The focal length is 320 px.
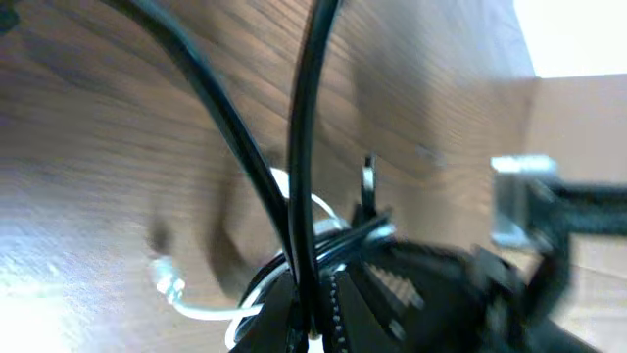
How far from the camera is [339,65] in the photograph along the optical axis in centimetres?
23.6

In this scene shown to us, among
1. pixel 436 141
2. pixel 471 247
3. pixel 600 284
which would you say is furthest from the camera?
pixel 600 284

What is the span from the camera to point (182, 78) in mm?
154

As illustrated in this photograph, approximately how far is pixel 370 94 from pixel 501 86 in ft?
1.338

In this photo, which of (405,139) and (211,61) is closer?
(211,61)

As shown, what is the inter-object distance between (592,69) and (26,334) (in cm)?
94.9

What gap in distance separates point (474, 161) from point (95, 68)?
0.513m

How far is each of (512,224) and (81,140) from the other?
7.12 inches

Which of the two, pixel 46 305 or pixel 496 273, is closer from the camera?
pixel 46 305

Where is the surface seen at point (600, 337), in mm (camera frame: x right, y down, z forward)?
(574, 325, 637)

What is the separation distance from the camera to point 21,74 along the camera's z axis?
0.112m

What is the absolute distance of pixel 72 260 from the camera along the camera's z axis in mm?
132

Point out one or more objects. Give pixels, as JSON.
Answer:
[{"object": "black cable", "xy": [306, 147]}, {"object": "white cable", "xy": [204, 314]}]

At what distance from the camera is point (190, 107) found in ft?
0.521

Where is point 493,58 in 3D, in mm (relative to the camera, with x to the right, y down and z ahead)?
(281, -187, 499)

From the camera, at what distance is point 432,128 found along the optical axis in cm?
37.3

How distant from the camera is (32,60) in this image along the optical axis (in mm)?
114

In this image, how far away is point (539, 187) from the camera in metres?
0.128
